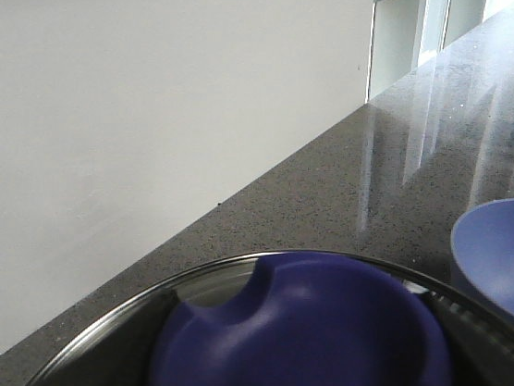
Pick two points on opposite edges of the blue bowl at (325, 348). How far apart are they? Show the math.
Physical size ~ 5.7 cm
Opposite edges: (156, 343), (445, 343)
Apparent size = 445 - 156 = 289 px
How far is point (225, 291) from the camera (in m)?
0.179
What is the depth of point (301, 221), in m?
0.475
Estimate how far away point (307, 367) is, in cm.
10.2
